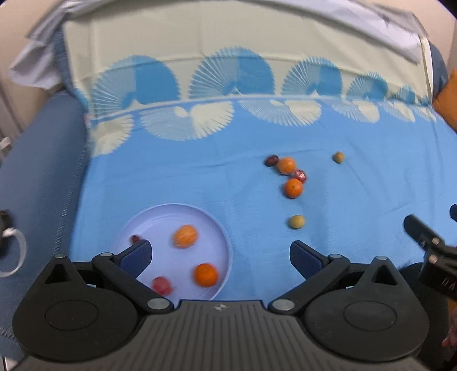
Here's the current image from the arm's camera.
the orange at (x=205, y=273) width estimate: 1.4 inches.
closer: the lilac plate or the orange at (x=205, y=273): The orange.
the lilac plate at (x=156, y=224)–the red fruit at (x=160, y=284) distance: 4.5 inches.
